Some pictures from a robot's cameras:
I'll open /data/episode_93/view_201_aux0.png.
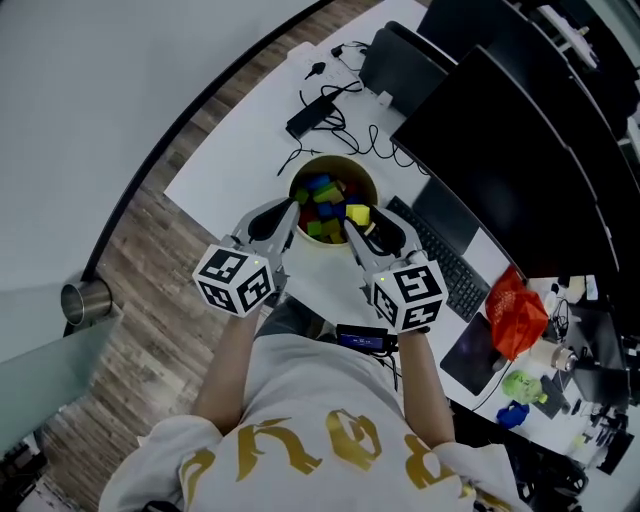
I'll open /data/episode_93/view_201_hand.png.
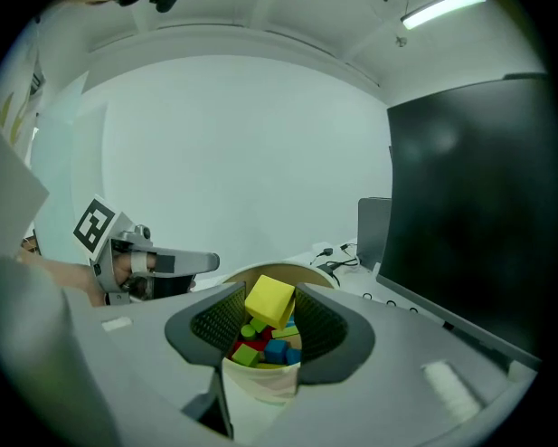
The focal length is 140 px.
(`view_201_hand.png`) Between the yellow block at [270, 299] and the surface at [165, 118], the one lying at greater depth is the surface at [165, 118].
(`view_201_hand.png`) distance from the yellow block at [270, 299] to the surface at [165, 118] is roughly 65.2 centimeters
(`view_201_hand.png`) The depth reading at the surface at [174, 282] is 14.3 centimeters.
